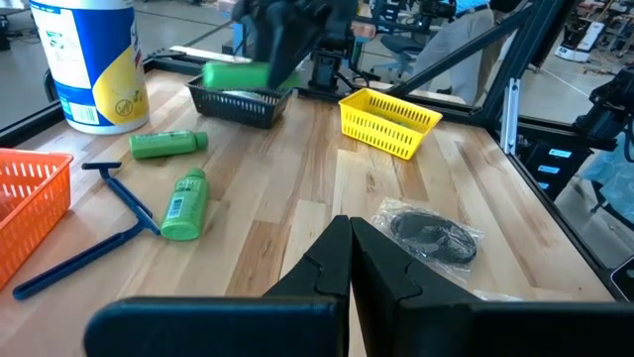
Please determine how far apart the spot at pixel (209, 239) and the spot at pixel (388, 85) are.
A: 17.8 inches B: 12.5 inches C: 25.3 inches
C

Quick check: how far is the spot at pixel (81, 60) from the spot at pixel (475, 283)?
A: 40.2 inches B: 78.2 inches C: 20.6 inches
C

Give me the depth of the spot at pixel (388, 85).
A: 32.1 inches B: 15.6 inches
A

